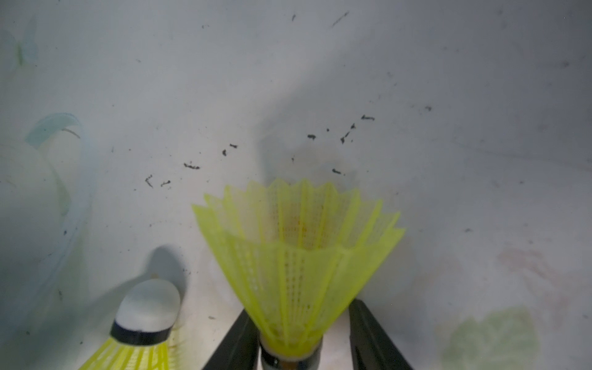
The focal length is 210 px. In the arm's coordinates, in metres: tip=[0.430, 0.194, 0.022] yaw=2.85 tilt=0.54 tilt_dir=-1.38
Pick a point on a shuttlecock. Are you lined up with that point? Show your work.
Shuttlecock: pixel (136, 348)
Going straight down, the gripper lands at: (298, 308)
Gap right in the picture: about -0.081 m
Gap up in the picture: about -0.024 m
Picture right, in the arm's axes = (cos(yaw), sin(yaw)) = (cos(2.85), sin(2.85)) = (-0.958, 0.287)
Picture up, in the arm's axes = (-sin(yaw), cos(yaw)) = (-0.287, -0.958)
Move = gap right * picture right + gap up * picture up = -0.081 * (-0.958, 0.287) + (-0.024) * (-0.287, -0.958) = (0.084, 0.000) m
New position = tip + move = (0.430, 0.194) + (0.084, 0.000) = (0.514, 0.194) m
Distance to move = sqrt(0.084^2 + 0.000^2) = 0.084 m
Lined up (within 0.02 m)? 0.084 >= 0.02, so no
